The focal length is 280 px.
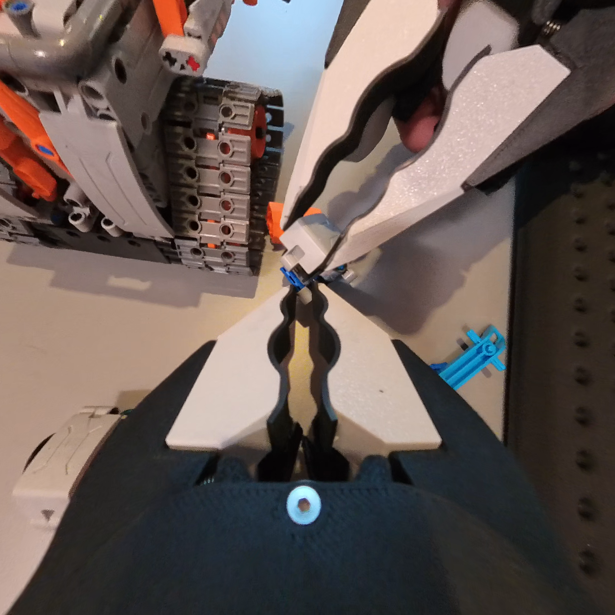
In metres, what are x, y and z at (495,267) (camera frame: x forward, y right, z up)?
(0.197, 0.134, 0.028)

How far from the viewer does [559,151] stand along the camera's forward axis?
0.684 ft

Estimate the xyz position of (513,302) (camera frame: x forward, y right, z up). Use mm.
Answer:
(189, 141, 3)

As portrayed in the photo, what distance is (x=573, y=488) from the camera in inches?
5.28

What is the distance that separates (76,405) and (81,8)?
16.6 centimetres

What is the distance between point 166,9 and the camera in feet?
0.309

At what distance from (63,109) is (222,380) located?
95mm

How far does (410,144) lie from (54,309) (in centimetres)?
22.5

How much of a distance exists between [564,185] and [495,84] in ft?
0.523

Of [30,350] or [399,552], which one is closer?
[399,552]

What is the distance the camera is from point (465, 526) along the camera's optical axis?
0.046m

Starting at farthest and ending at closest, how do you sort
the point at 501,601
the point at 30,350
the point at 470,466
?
1. the point at 30,350
2. the point at 470,466
3. the point at 501,601

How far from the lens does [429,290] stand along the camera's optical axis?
187 mm

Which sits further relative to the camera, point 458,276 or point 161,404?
point 458,276

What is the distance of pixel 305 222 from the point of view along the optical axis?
137 millimetres

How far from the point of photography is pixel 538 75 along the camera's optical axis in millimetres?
89

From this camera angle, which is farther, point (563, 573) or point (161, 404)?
point (161, 404)

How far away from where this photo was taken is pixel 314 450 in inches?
5.88

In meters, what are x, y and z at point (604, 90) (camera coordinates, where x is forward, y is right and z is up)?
(0.085, 0.090, 0.065)

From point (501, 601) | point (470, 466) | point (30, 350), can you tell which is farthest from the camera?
point (30, 350)

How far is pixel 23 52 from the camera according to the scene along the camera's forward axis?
0.233 ft

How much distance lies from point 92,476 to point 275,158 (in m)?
0.214

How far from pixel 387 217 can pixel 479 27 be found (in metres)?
0.074
